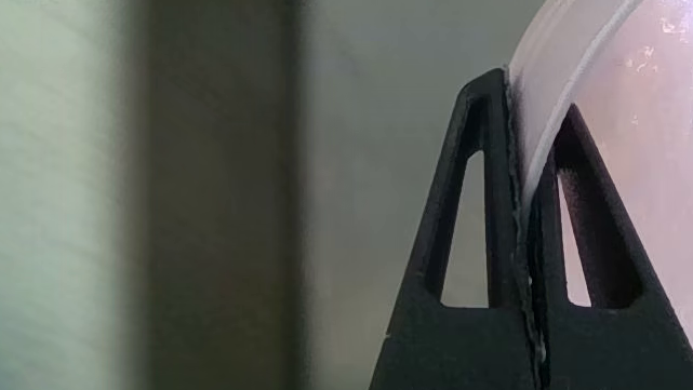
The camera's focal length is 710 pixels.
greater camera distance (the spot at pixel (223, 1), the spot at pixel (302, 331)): the spot at pixel (302, 331)
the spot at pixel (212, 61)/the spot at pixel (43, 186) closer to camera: the spot at pixel (43, 186)
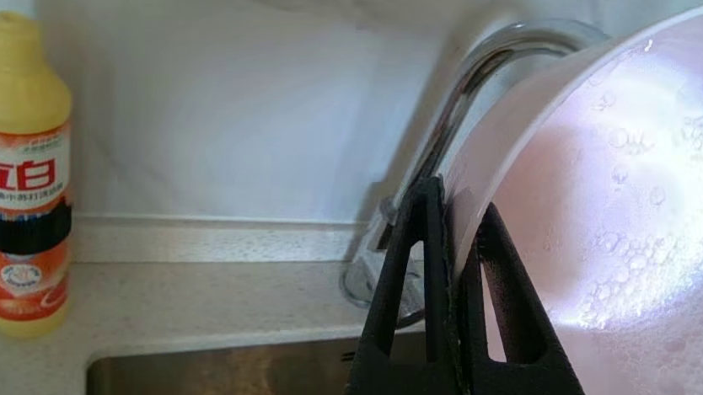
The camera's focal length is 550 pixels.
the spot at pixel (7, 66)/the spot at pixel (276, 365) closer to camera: the spot at pixel (7, 66)
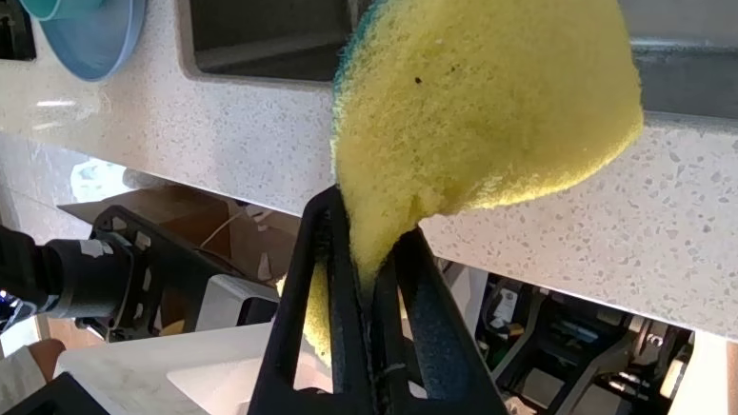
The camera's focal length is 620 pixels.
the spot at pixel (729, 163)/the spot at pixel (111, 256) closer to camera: the spot at pixel (729, 163)
